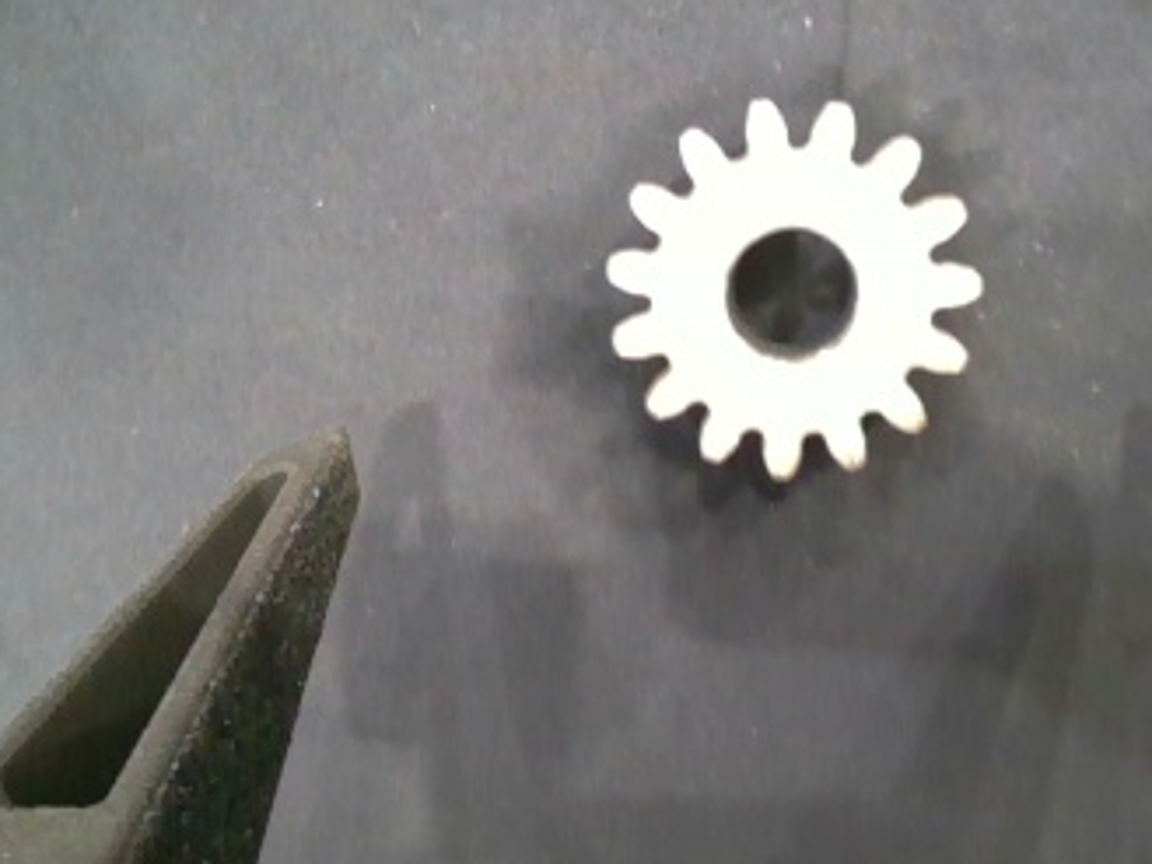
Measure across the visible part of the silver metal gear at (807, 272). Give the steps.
Physical size ≈ 3.6 cm
Edge pixels: (702, 405), (912, 142)
Size in pixels = √((912 - 702)² + (405 - 142)²) = 337 px
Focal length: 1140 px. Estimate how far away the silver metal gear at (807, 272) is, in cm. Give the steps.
Depth = focal length × physical size / size in pixels = 1140 × 3.6 / 337 = 12.2 cm
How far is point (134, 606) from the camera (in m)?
0.095
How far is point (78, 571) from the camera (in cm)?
17.1
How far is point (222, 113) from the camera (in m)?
0.152
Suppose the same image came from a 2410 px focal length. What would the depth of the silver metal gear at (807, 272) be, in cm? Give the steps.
Depth = focal length × physical size / size in pixels = 2410 × 3.6 / 337 = 25.7 cm
